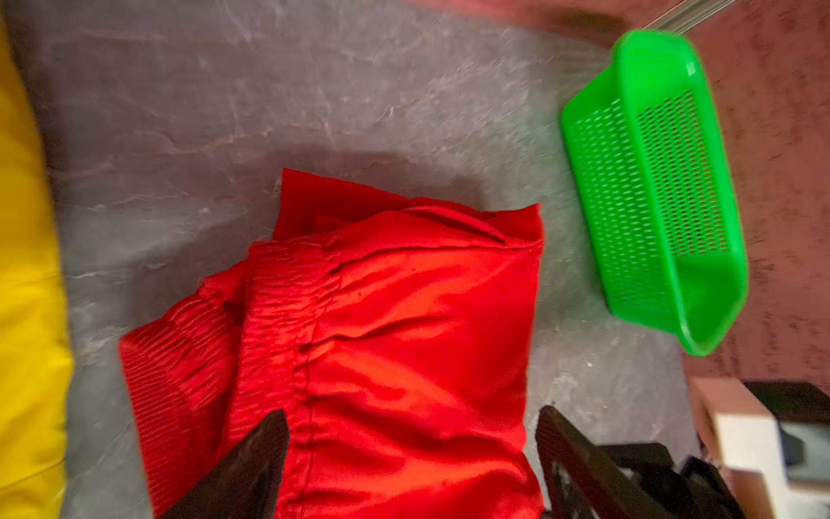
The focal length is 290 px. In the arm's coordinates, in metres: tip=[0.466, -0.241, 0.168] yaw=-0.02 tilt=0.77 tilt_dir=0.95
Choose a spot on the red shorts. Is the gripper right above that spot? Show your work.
Red shorts: pixel (367, 325)
Spot straight below the gripper: (326, 364)
Error right in the picture: about 0.027 m
Error up in the picture: about 0.023 m
Picture right, in the arm's axes = (cos(yaw), sin(yaw)) = (cos(-0.02), sin(-0.02)) = (1.000, -0.020)
Picture up, in the arm's axes = (-sin(yaw), cos(yaw)) = (0.020, 1.000)
Move = error right * picture right + error up * picture up = 0.027 * (1.000, -0.020) + 0.023 * (0.020, 1.000) = (0.027, 0.022) m
Target = tip + move = (0.466, -0.241) + (0.027, 0.022) = (0.493, -0.219) m
Distance to move = sqrt(0.027^2 + 0.022^2) = 0.035 m
Lined up (within 0.02 m)? 0.035 >= 0.02, so no
